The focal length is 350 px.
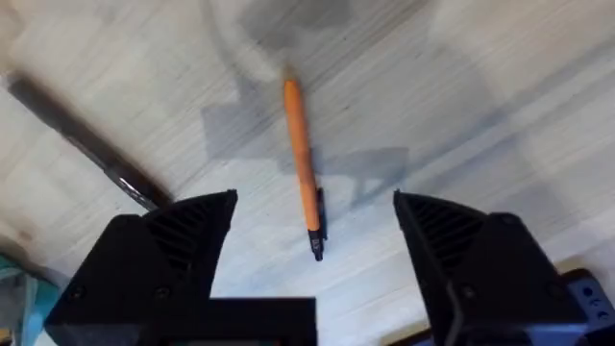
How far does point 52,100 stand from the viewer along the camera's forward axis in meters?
0.230

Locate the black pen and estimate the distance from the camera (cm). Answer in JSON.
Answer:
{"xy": [82, 144], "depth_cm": 23.8}

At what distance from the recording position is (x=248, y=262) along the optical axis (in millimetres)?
298

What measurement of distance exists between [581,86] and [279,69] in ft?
0.601

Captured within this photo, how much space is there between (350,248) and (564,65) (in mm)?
189

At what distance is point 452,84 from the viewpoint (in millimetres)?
214

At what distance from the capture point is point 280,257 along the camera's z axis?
0.962 ft

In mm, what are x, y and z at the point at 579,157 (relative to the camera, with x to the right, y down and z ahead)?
(179, -7, 235)

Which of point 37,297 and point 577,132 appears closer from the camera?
point 577,132

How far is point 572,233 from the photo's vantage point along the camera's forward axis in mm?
267

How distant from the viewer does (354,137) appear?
23.5 cm

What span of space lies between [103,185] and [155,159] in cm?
5.1

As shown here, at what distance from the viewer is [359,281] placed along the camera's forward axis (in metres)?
0.303

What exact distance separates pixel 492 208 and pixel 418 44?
0.135 meters

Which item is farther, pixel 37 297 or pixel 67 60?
pixel 37 297

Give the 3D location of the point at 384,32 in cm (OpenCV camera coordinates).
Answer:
(4.2, -7.8, 20.1)

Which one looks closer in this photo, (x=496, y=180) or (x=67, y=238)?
(x=496, y=180)

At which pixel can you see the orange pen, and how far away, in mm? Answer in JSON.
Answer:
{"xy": [303, 173], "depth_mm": 243}

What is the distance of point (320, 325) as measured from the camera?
0.335 metres
